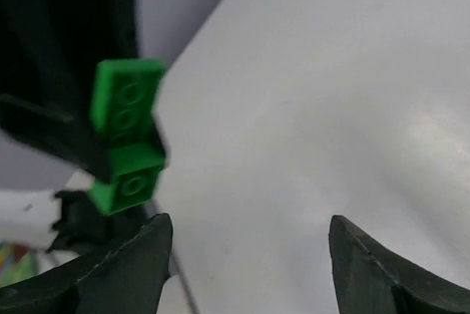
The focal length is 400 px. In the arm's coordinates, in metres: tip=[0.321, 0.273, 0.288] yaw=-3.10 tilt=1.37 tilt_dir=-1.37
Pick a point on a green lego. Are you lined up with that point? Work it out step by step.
Green lego: at (127, 83)
Going straight down, the gripper lands at: (450, 296)
Error right in the image ≈ -0.060 m
Error up in the image ≈ 0.078 m
Image right, in the arm's axes = (cos(yaw), sin(yaw)) = (cos(-3.10), sin(-3.10)) = (-0.999, -0.042)
Image up, in the arm's axes = (-sin(yaw), cos(yaw)) = (0.042, -0.999)
Move = error right × image right + error up × image up = -0.060 × (-0.999, -0.042) + 0.078 × (0.042, -0.999) = (0.063, -0.075) m
New position = tip + move = (0.321, 0.273) + (0.063, -0.075) = (0.384, 0.198) m
Distance to move = √(0.063² + (-0.075)²) = 0.098 m
Lined up (within 0.02 m)? 0.098 ≥ 0.02, so no
